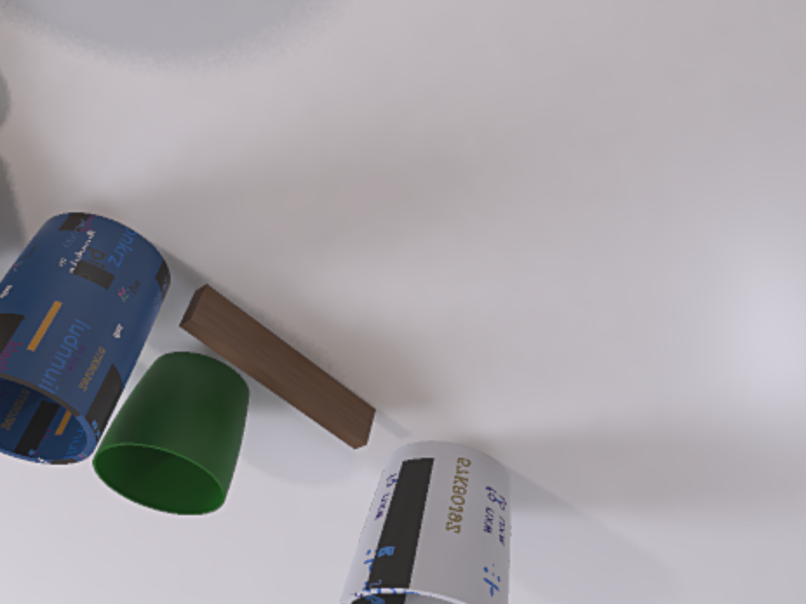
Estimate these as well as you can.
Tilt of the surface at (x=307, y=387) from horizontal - 89°
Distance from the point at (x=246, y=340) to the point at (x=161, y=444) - 5.6 cm
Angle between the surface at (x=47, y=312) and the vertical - 1°
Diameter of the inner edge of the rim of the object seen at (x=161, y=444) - 5.8 cm
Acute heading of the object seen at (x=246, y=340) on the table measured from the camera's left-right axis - 46°
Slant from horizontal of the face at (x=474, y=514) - 85°
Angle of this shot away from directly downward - 50°
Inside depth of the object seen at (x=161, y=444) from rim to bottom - 4.8 cm
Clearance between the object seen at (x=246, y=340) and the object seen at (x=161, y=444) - 2.7 cm
